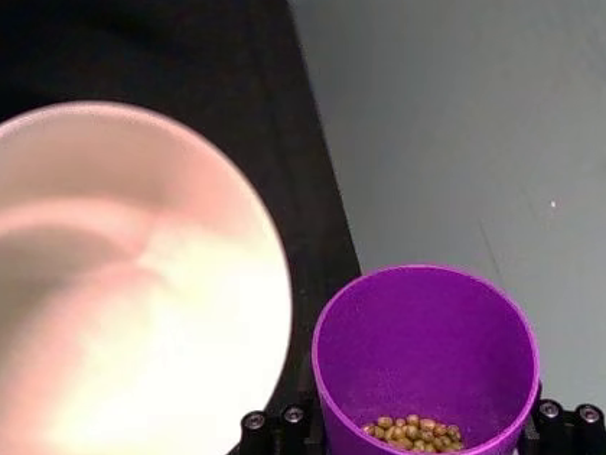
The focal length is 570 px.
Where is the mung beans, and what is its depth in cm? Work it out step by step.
Pixel: (414, 434)
Edges: (372, 424), (462, 444)
Apparent span = √((462 - 372)² + (444 - 424)²) = 92 px
True span ≈ 2.6 cm
Depth = focal length · true span / apparent span = 570 · 2.6 / 92 = 16.1 cm
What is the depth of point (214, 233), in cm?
25.5
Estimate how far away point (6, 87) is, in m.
0.262
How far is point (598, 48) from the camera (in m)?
0.610
